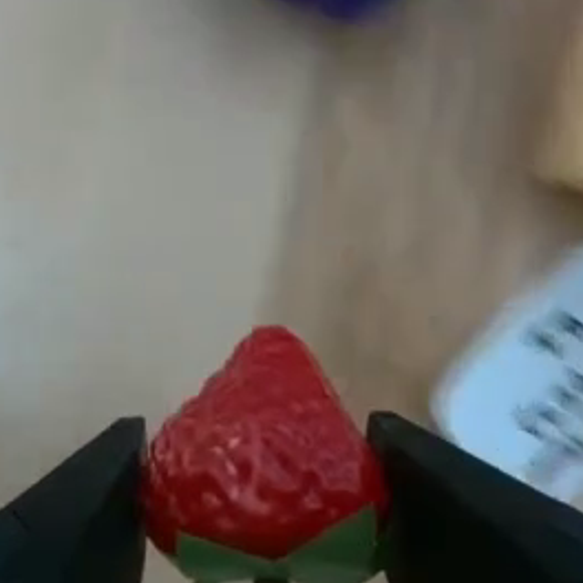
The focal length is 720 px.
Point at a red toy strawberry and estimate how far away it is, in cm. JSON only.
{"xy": [261, 478], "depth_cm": 8.2}
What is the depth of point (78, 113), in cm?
14.2
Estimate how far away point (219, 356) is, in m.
0.141
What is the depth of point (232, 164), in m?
0.143
